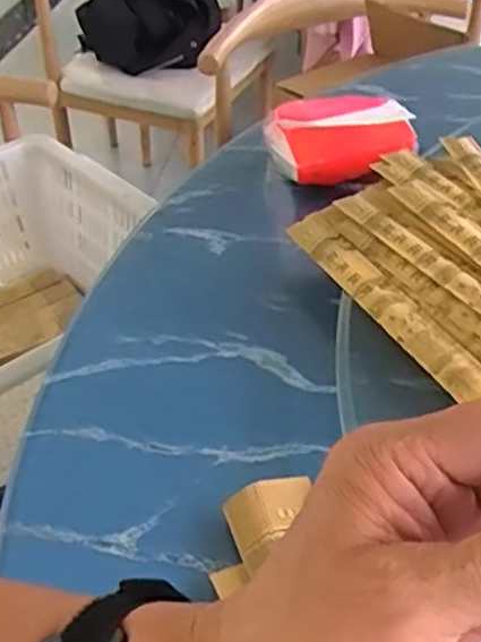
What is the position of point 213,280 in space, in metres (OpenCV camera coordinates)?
(-0.021, -0.032, 0.587)

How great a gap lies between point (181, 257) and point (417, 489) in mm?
399

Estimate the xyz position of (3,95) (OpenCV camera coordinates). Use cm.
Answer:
(-31.7, -30.2, 100.3)

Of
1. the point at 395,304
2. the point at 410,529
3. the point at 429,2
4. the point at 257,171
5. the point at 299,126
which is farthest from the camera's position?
the point at 429,2

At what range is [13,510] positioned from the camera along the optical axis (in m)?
0.427

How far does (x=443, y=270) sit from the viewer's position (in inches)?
19.94

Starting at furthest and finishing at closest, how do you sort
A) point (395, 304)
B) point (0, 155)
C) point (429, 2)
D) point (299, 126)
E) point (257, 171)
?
point (429, 2) > point (0, 155) > point (257, 171) > point (299, 126) > point (395, 304)

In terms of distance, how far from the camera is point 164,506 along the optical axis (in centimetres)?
42.9

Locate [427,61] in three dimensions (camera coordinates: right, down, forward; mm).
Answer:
(220, -306, 896)

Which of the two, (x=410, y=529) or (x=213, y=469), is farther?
(x=213, y=469)

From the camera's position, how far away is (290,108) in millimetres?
674

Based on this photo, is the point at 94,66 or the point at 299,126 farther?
the point at 94,66

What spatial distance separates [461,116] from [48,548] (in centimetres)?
57.7

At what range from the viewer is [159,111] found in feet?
5.216

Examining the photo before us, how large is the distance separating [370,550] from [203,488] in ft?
0.738

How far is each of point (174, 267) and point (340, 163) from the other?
0.585 feet

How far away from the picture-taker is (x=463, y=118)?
0.760m

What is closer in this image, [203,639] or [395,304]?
[203,639]

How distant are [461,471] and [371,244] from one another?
330 millimetres

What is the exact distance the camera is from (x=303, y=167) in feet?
2.146

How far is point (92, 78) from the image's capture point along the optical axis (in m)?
1.592

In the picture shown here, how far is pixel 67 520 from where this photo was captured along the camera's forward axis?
0.426m
